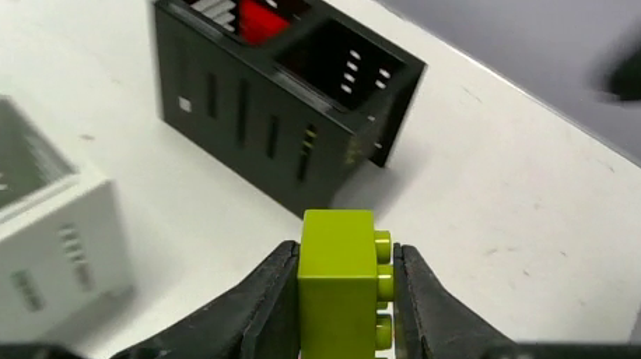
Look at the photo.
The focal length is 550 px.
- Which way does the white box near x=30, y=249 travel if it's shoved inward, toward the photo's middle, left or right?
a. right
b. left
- a
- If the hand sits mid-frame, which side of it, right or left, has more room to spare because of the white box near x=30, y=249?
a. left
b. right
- b
